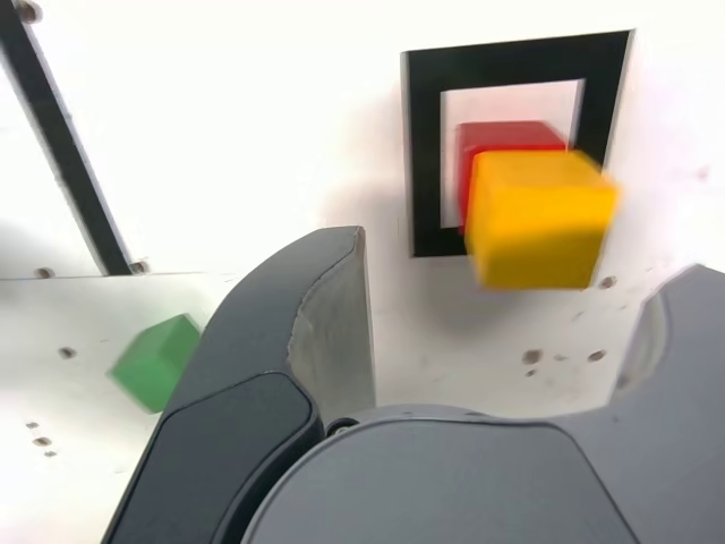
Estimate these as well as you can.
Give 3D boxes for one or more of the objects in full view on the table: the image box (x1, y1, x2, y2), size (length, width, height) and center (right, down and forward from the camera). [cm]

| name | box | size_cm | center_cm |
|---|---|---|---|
| red cube | [455, 121, 566, 232] | [5.1, 2.4, 3.9] | [5.6, -5.6, 19.8] |

